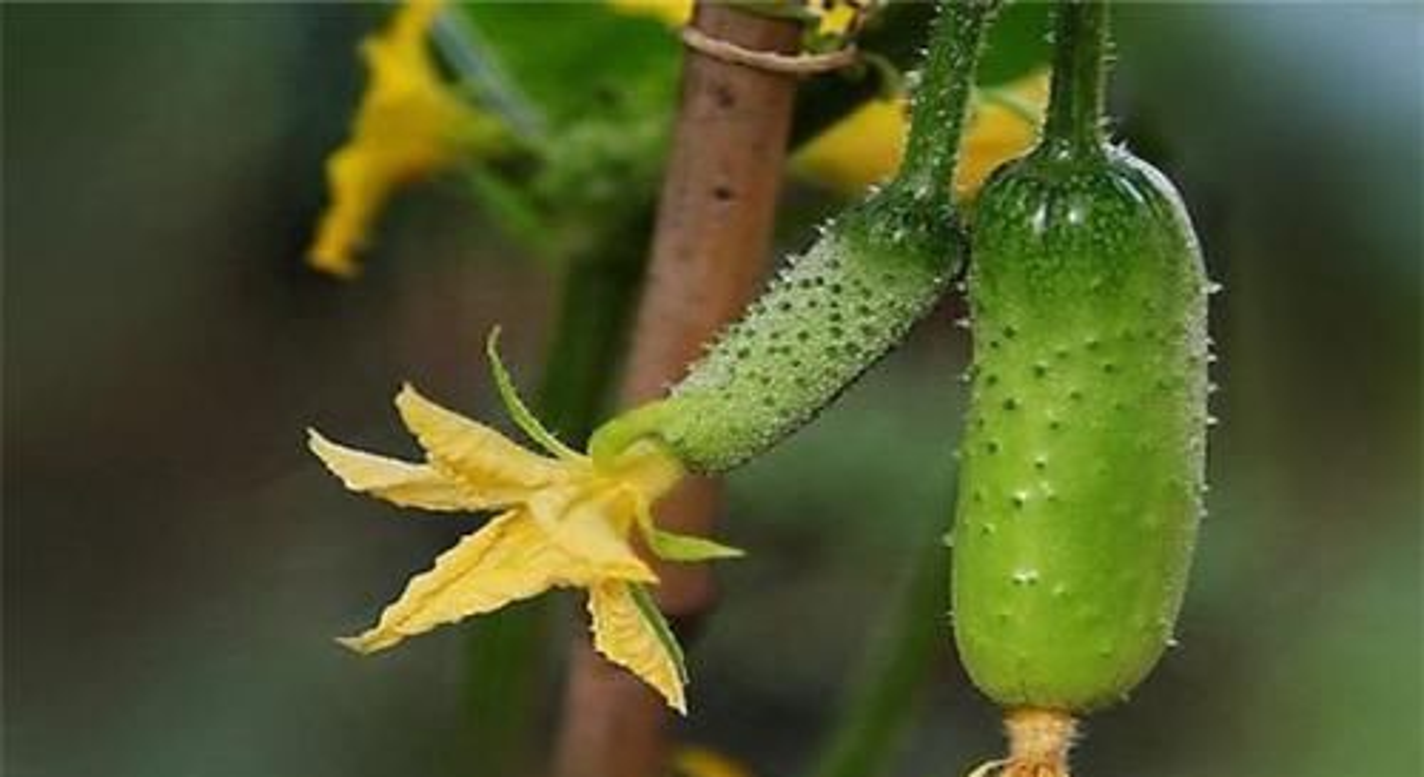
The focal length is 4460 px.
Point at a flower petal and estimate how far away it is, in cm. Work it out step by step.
Location: (477, 579)
Edges: (343, 641), (556, 545)
Size in pixels = sqrt((556 - 343)^2 + (641 - 545)^2) = 234 px
Physical size ≈ 3.2 cm
Depth = focal length * physical size / size in pixels = 4460 * 3.2 / 234 = 61.0 cm
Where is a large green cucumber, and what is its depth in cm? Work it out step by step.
Location: (1080, 428)
Edges: (1063, 707), (1097, 149)
Size in pixels = sqrt((1097 - 1063)^2 + (707 - 149)^2) = 559 px
Physical size ≈ 7.7 cm
Depth = focal length * physical size / size in pixels = 4460 * 7.7 / 559 = 61.4 cm
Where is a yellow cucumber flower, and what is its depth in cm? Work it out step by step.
Location: (528, 527)
Edges: (311, 436), (727, 556)
Size in pixels = sqrt((727 - 311)^2 + (556 - 436)^2) = 433 px
Physical size ≈ 6.0 cm
Depth = focal length * physical size / size in pixels = 4460 * 6.0 / 433 = 61.8 cm
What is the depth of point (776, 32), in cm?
71.6
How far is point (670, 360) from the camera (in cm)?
74.5
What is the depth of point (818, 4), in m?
0.714
